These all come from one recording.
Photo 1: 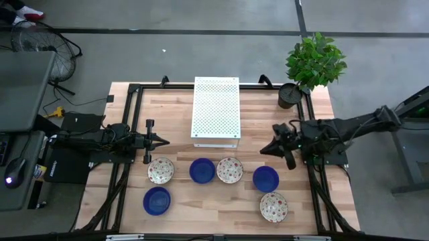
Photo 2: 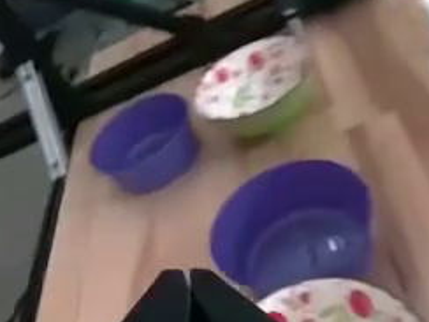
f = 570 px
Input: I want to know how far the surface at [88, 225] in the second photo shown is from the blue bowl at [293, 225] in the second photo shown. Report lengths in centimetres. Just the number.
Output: 23.6
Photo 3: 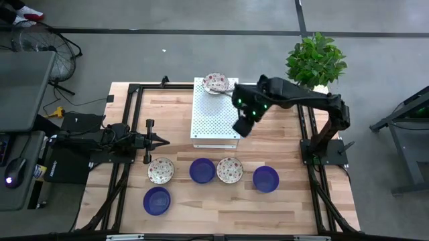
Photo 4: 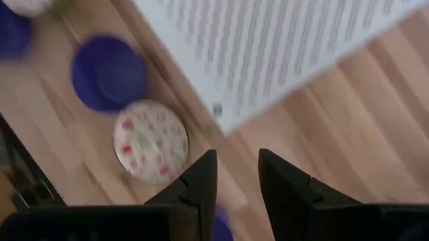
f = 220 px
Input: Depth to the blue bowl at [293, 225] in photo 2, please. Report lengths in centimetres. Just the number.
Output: 46.2
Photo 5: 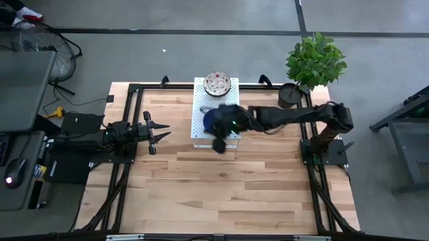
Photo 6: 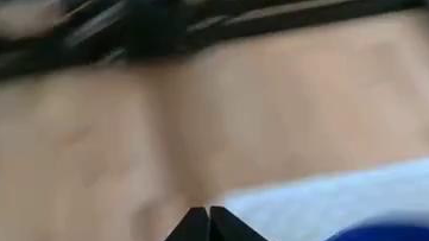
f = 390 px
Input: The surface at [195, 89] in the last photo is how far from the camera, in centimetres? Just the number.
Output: 50.0
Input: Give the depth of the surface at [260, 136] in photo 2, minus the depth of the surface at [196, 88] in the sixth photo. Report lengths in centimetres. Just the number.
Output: 7.7
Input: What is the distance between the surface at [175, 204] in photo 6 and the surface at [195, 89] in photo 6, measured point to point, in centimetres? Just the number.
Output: 16.6
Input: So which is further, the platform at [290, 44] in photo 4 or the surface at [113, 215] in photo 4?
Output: platform at [290, 44] in photo 4
